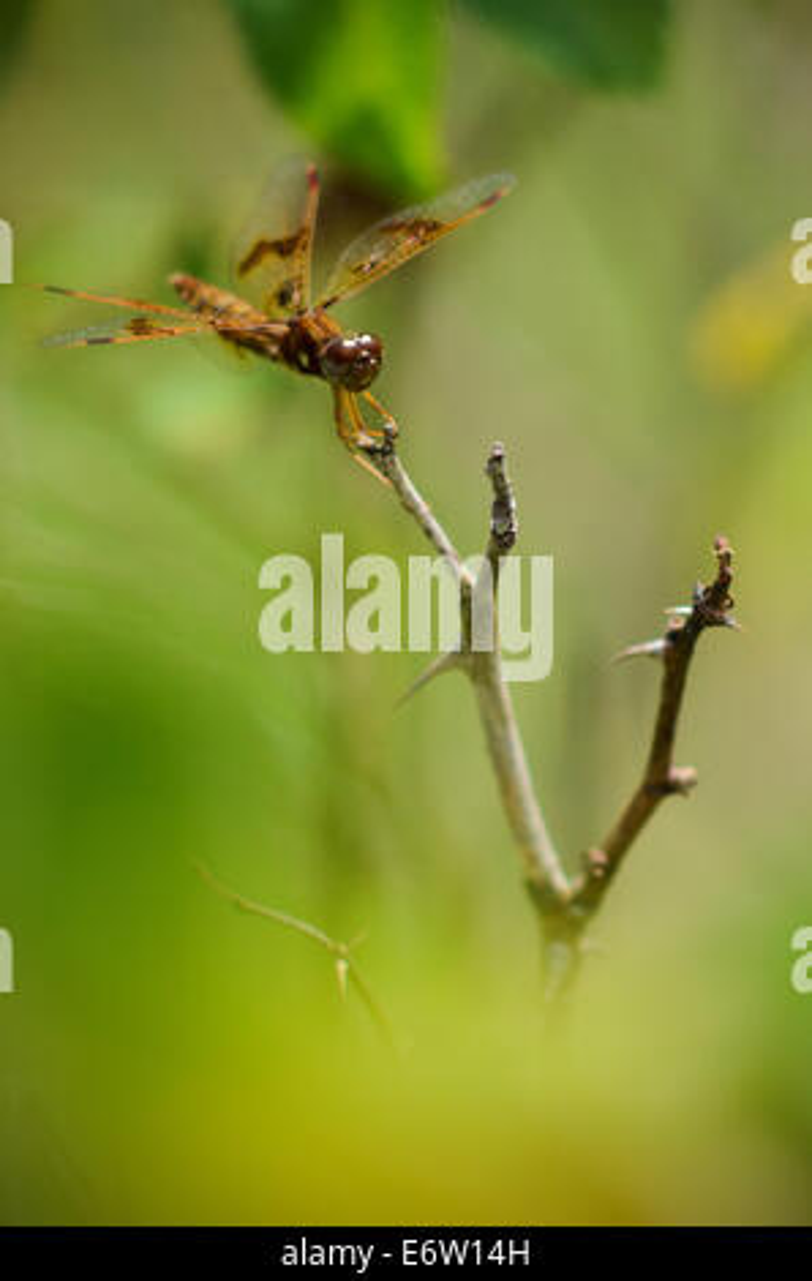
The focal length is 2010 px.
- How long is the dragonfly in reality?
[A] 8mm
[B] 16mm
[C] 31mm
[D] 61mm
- C
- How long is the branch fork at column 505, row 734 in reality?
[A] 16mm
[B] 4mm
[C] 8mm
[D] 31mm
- D
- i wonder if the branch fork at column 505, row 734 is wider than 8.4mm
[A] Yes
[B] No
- A
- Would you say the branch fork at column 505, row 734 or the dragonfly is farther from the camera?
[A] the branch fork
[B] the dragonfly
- B
